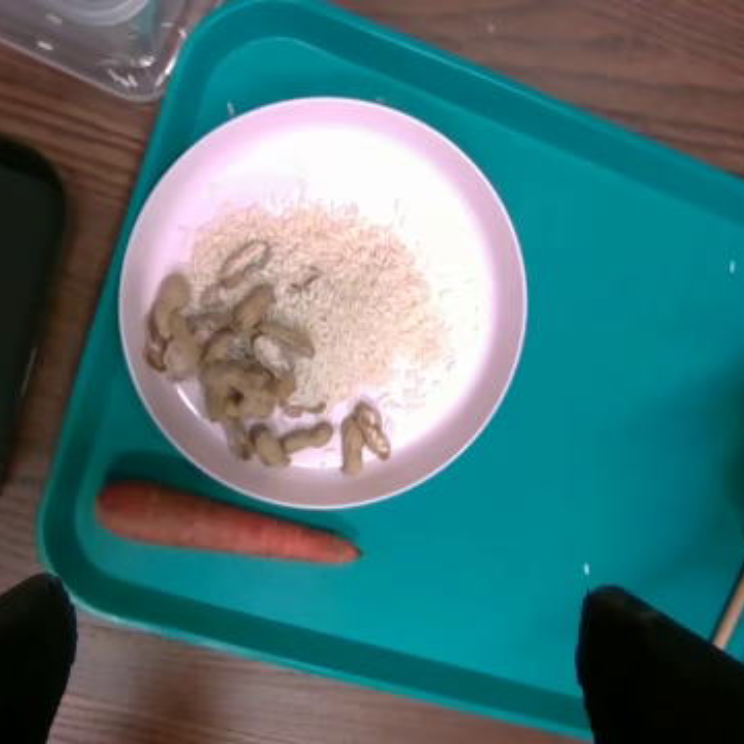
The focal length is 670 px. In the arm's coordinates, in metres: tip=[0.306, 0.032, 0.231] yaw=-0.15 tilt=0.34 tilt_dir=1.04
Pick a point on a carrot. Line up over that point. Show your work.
Carrot: pixel (149, 513)
Going straight down, the gripper lands at: (264, 383)
Gap right in the picture ≈ -0.052 m
Gap up in the picture ≈ -0.059 m
Picture right, in the arm's axes = (cos(yaw), sin(yaw)) = (cos(-0.15), sin(-0.15)) = (0.989, -0.149)
Picture up, in the arm's axes = (-sin(yaw), cos(yaw)) = (0.149, 0.989)
Move = gap right × picture right + gap up × picture up = -0.052 × (0.989, -0.149) + (-0.059) × (0.149, 0.989) = (-0.060, -0.051) m
Goal = tip + move = (0.306, 0.032) + (-0.060, -0.051) = (0.246, -0.019) m
Distance to move = √((-0.060)² + (-0.051)²) = 0.079 m
Lined up before moving (within 0.02 m)? 0.079 ≥ 0.02, so no
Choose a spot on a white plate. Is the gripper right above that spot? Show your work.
White plate: pixel (333, 151)
Going straight down, the gripper lands at: (264, 383)
Gap right in the picture ≈ 0.033 m
Gap up in the picture ≈ 0.104 m
Picture right, in the arm's axes = (cos(yaw), sin(yaw)) = (cos(-0.15), sin(-0.15)) = (0.989, -0.149)
Picture up, in the arm's axes = (-sin(yaw), cos(yaw)) = (0.149, 0.989)
Move = gap right × picture right + gap up × picture up = 0.033 × (0.989, -0.149) + 0.104 × (0.149, 0.989) = (0.048, 0.098) m
Goal = tip + move = (0.306, 0.032) + (0.048, 0.098) = (0.354, 0.130) m
Distance to move = √(0.048² + 0.098²) = 0.109 m
Lined up (within 0.02 m)? 0.109 ≥ 0.02, so no
